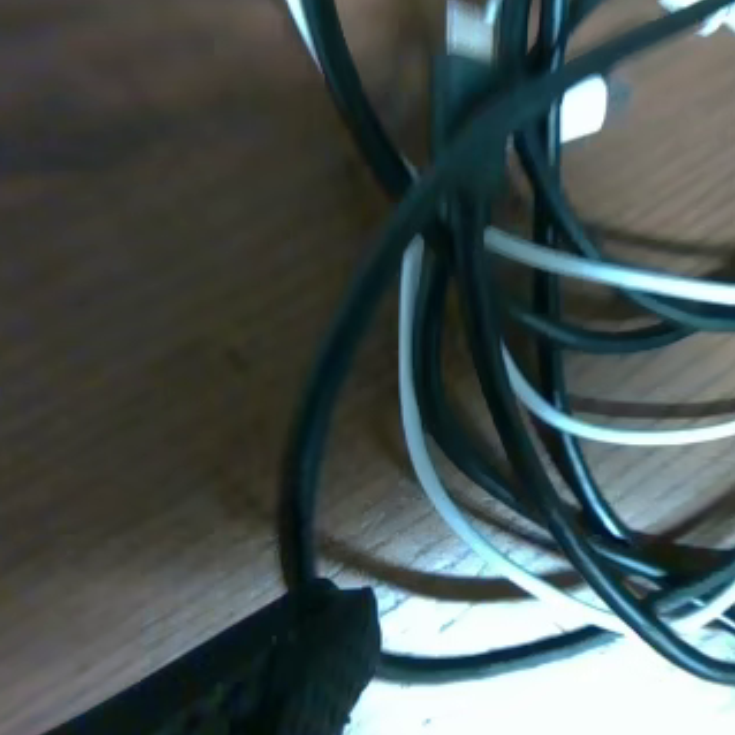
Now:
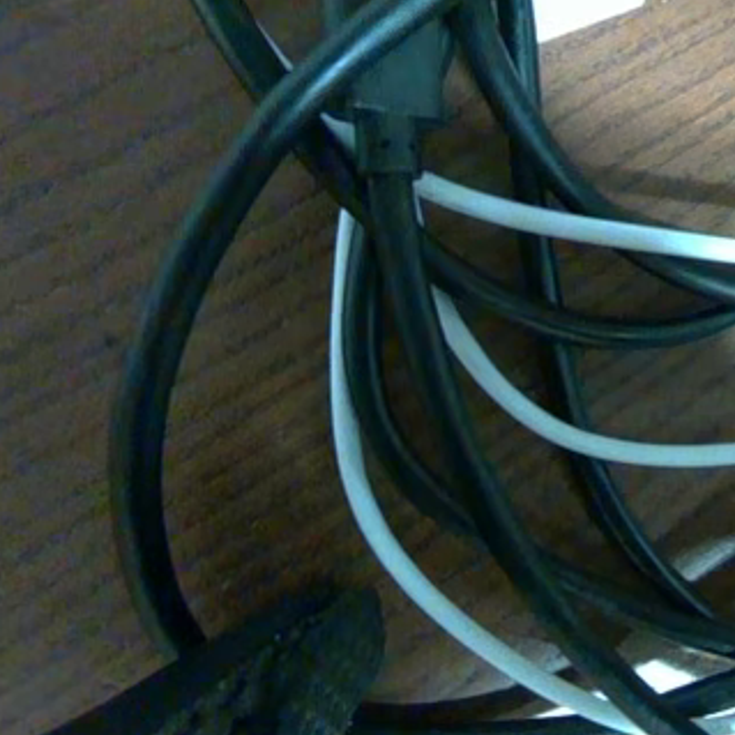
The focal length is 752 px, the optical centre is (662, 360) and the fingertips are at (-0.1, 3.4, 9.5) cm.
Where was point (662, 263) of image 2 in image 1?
[636, 294]
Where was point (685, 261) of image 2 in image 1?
[651, 294]
